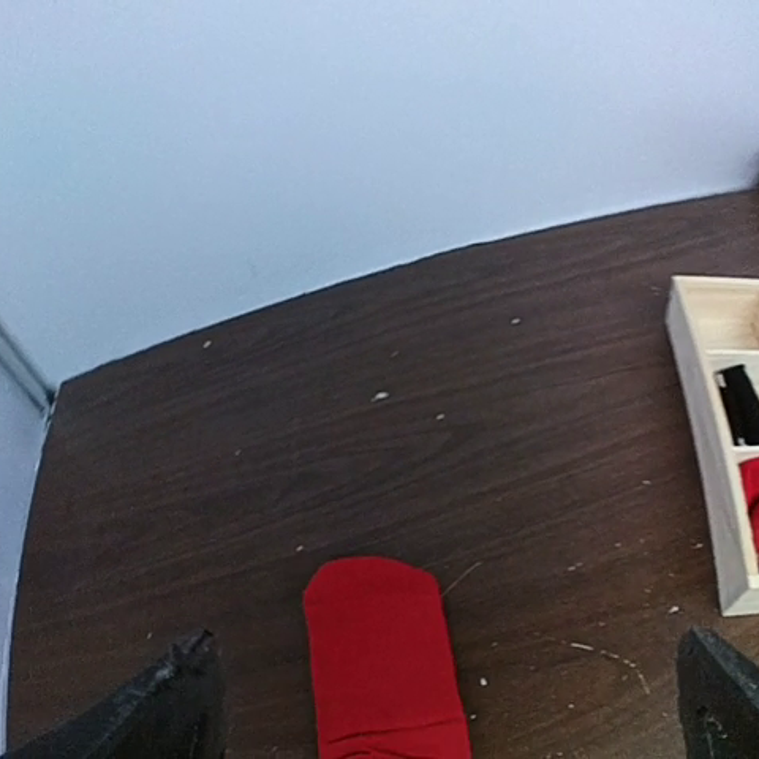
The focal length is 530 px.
approach-axis distance from fingertips to the wooden box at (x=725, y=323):
351 mm
hand lateral shift for the wooden box:
Right: 239 mm
